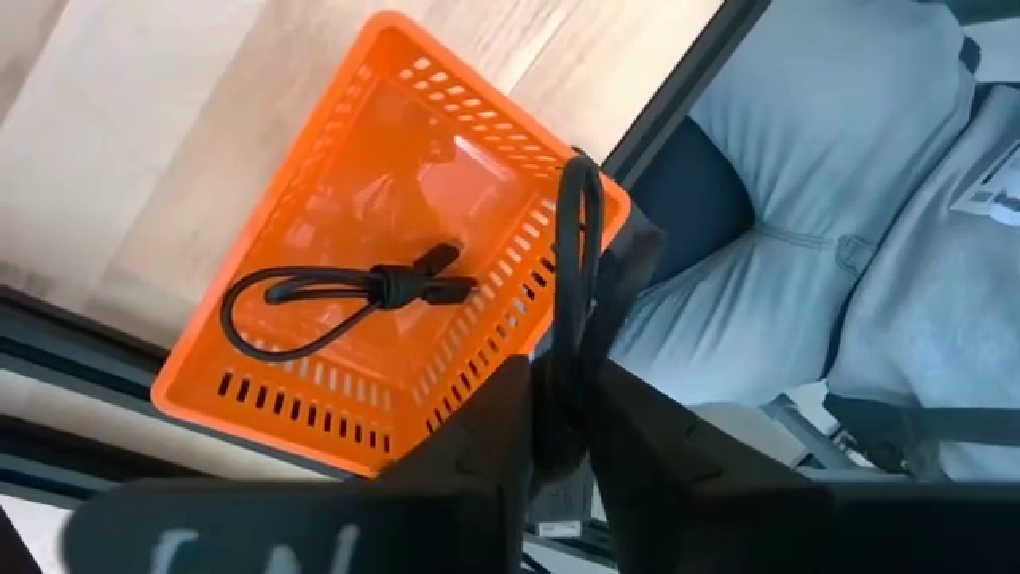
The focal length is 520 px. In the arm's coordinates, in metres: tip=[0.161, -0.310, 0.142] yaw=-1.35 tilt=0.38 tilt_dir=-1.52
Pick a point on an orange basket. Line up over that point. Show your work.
Orange basket: at (423, 165)
Where the gripper would land: (418, 214)
Offset right in the picture ≈ 0.004 m
Offset up in the picture ≈ 0.022 m
Picture right, in the arm's axes = (cos(yaw), sin(yaw)) = (cos(-1.35), sin(-1.35)) = (0.219, -0.976)
Picture up, in the arm's axes = (-sin(yaw), cos(yaw)) = (0.976, 0.219)
Move = offset right × picture right + offset up × picture up = 0.004 × (0.219, -0.976) + 0.022 × (0.976, 0.219) = (0.022, 0.001) m
Goal = tip + move = (0.161, -0.310) + (0.022, 0.001) = (0.183, -0.309) m
Length of the move = √(0.022² + 0.001²) = 0.022 m
Lined up already (within 0.02 m)? 0.022 ≥ 0.02, so no
